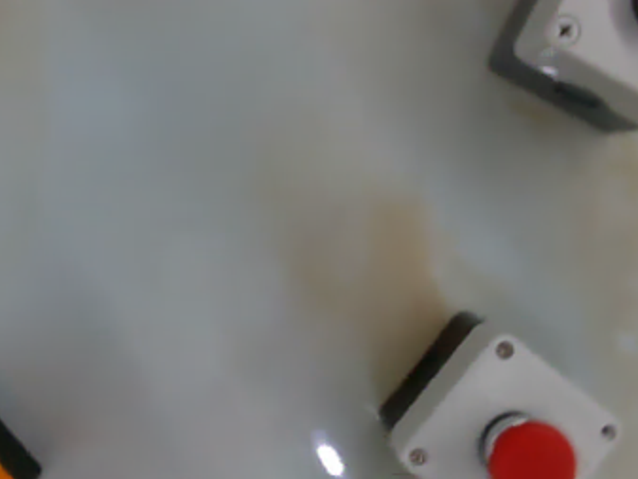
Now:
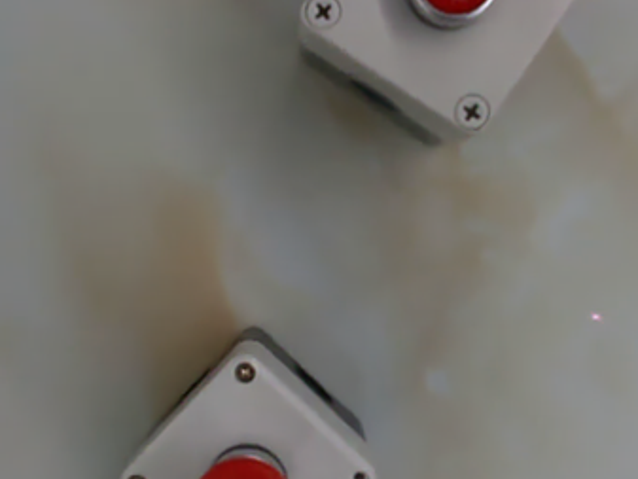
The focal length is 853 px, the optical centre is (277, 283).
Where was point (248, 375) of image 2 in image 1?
[507, 352]
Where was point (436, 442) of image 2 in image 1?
[632, 394]
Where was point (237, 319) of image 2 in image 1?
[445, 304]
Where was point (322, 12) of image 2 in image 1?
[564, 31]
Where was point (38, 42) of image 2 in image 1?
[254, 79]
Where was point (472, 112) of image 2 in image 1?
out of view
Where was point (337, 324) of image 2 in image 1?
[538, 300]
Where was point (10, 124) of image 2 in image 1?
[234, 154]
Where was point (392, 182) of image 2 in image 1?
[576, 170]
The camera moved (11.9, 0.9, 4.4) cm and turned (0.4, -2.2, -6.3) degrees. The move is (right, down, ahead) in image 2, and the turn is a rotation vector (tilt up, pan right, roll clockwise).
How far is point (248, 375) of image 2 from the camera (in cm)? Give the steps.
Match in image 1: (507, 352)
Lens distortion: small
Without the rotation = (507, 352) rotated by (-0.4, 2.2, 6.3) degrees = (533, 386)
Disparity in x = 533 - 248 = 285 px
Pixels from centre = 533 - 277 = 256 px
Depth = (focal length * move right - pixels from centre * move ahead) / disparity = (853 * 11.9 - 256 * 4.4) / 285 = (10150.7 - 1126.4) / 285 = 9024.3 / 285 = 31.7 cm
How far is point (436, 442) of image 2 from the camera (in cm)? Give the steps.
Match in image 1: (632, 394)
Lens distortion: small
Without the rotation = (632, 394) rotated by (-0.4, 2.2, 6.3) degrees = (656, 443)
Disparity in x = 656 - 436 = 220 px
Pixels from centre = 656 - 277 = 379 px
Depth = (focal length * move right - pixels from centre * move ahead) / disparity = (853 * 11.9 - 379 * 4.4) / 220 = (10150.7 - 1667.6) / 220 = 8483.1 / 220 = 38.6 cm
